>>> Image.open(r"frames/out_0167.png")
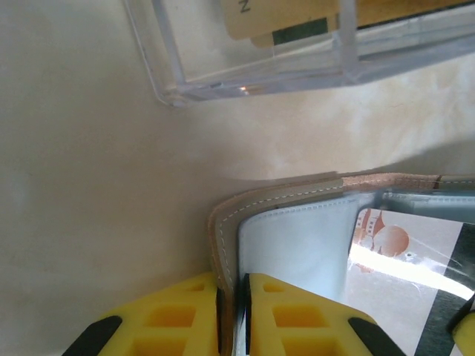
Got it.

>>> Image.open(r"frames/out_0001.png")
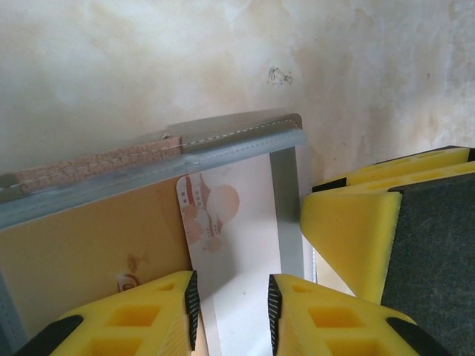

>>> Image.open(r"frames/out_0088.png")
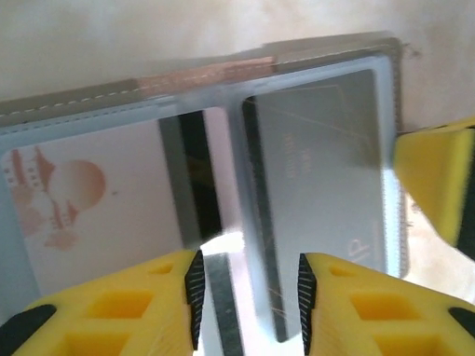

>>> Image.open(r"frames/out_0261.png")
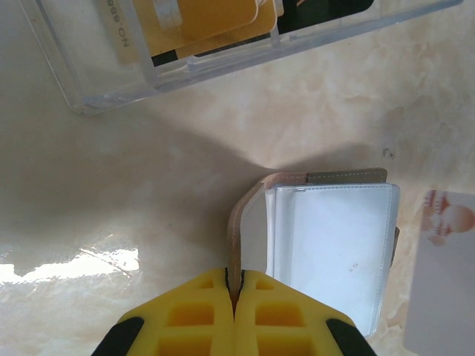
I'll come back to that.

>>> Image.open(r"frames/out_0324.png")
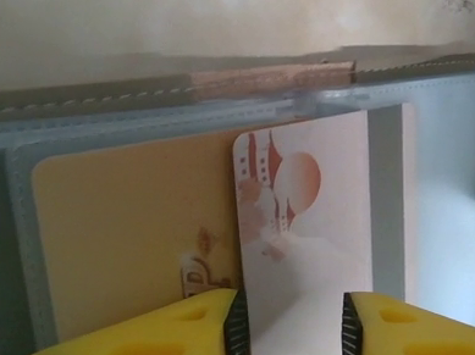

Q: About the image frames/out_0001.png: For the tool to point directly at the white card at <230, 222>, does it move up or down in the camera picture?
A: Nudge it up.
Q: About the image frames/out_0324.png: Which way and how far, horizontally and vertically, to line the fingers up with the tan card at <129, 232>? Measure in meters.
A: About 0.028 metres left and 0.022 metres up.
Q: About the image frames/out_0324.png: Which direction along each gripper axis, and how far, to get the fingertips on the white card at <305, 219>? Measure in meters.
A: Should be 0.002 metres right, 0.012 metres up and 0.014 metres forward.
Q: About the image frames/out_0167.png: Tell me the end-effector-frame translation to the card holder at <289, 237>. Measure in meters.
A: 0.019 metres right, 0.010 metres up and 0.013 metres forward from the fingertips.
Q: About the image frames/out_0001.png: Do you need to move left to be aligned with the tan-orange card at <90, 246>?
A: yes
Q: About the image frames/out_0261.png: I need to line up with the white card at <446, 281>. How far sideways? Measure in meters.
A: Estimate: 0.097 metres right.
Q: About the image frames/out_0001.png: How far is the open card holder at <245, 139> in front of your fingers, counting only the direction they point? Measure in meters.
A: Something like 0.025 metres.
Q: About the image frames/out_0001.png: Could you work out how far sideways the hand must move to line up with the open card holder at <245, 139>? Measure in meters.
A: My estimate is 0.003 metres right.
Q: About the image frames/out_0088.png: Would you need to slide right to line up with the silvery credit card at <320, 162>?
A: yes
